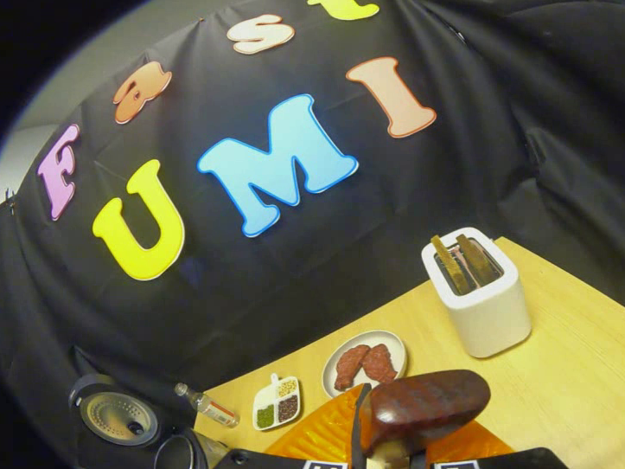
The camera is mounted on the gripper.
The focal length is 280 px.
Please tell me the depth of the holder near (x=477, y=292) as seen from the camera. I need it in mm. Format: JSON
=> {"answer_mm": 331}
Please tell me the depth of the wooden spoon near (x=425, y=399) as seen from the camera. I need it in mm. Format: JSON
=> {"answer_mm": 55}
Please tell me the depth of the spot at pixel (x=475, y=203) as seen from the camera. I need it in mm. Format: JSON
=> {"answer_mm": 816}
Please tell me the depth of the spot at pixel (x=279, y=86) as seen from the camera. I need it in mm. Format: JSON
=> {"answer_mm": 713}
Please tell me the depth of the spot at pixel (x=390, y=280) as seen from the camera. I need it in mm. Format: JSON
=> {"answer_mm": 861}
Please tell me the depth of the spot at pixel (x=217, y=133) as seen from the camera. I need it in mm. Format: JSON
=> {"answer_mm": 723}
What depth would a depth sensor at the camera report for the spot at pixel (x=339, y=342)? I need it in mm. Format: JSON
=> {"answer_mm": 692}
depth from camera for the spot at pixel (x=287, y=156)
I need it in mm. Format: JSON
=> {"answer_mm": 758}
